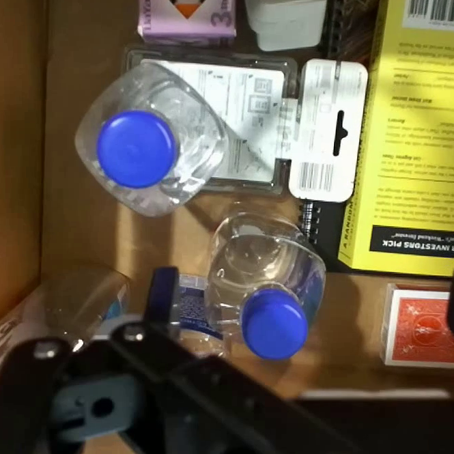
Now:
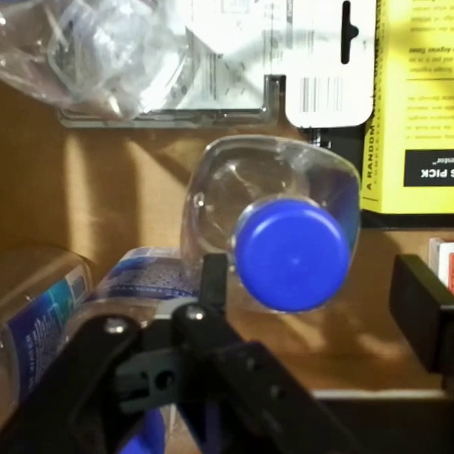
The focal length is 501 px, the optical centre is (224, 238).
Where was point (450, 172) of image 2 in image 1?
[404, 244]
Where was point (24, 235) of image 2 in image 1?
[81, 256]
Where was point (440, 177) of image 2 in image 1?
[395, 246]
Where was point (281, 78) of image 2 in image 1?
[288, 161]
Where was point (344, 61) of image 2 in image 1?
[335, 154]
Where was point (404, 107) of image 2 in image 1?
[374, 194]
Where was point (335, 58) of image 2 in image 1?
[329, 151]
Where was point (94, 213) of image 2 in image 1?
[136, 243]
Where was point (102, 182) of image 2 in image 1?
[144, 221]
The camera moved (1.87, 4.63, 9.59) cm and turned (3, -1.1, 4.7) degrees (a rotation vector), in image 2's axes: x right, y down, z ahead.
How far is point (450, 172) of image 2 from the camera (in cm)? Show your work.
Same point in image 1: (404, 244)
Lens distortion: small
With the camera's turn undone = (404, 244) rotated by (-3, 1.1, -4.7) degrees = (416, 255)
Shift in y = 255 - 172 = 83 px
Pixels from centre = 255 - 238 = 17 px
Depth = (focal length * move down - pixels from centre * move ahead) / shift = (501 * 4.63 - 17 * 9.59) / 83 = (2319.63 - 163.03) / 83 = 2156.6 / 83 = 26.0 cm
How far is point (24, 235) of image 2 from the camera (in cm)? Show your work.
Same point in image 1: (81, 256)
Lens distortion: small
With the camera's turn undone = (81, 256) rotated by (-3, 1.1, -4.7) degrees = (94, 293)
Shift in x = 94 - 24 = 70 px
Pixels from centre = 94 - 224 = -130 px
Depth = (focal length * move right - pixels from centre * move ahead) / shift = (501 * 1.87 - (-130) * 9.59) / 70 = (936.87 - (-1246.7)) / 70 = 2183.57 / 70 = 31.2 cm
